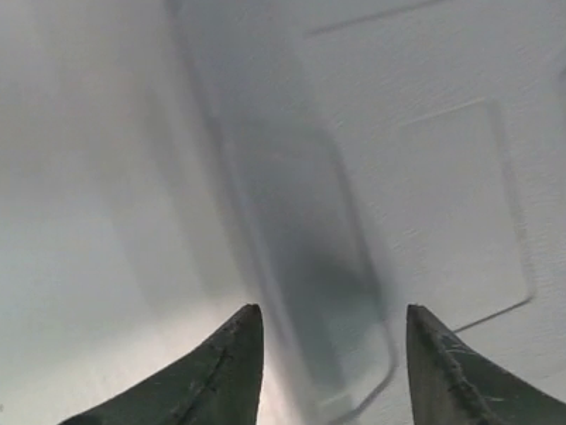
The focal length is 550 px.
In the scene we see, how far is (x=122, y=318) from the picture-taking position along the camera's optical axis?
0.186 metres

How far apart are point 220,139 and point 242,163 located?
0.034 ft

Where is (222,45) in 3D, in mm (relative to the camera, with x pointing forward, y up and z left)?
(185, 54, 19)

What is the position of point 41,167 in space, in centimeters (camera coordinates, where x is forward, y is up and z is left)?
(17.8, 1.3, 7.3)

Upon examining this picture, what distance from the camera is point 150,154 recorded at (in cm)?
18.4

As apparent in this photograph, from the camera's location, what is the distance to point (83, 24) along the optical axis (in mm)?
178

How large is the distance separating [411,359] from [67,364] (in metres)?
0.114

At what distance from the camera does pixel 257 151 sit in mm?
187

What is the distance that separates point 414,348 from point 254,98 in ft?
0.322

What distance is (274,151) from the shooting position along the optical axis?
186 mm

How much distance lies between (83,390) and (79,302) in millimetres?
30

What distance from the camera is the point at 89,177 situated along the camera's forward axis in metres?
0.181

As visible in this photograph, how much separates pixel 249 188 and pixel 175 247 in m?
0.032

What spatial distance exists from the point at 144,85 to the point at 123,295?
0.068m

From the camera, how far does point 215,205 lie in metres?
0.190

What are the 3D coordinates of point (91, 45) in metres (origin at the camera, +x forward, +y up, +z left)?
(0.178, 0.051, 0.058)

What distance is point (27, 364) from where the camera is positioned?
18.0 cm

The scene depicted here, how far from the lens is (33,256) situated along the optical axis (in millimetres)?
178
